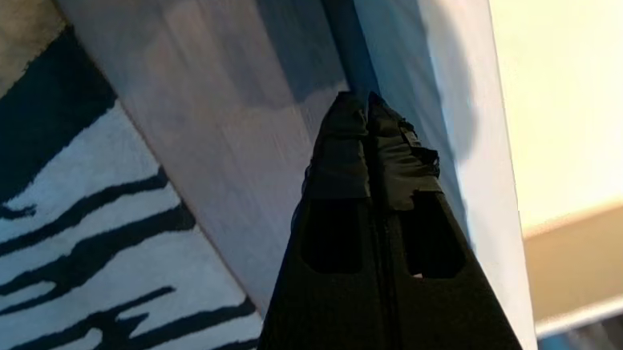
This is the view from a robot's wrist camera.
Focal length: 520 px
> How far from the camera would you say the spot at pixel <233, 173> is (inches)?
The camera is 25.2 inches from the spot at pixel <233, 173>.
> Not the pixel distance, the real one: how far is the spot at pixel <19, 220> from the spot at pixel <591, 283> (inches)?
It's about 23.8 inches.
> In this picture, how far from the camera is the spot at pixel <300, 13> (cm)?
Around 54.6 centimeters.
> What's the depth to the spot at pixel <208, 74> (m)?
0.566 meters or so.
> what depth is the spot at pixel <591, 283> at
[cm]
Roughly 31.3 centimeters.
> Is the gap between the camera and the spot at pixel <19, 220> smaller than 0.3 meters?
Nope
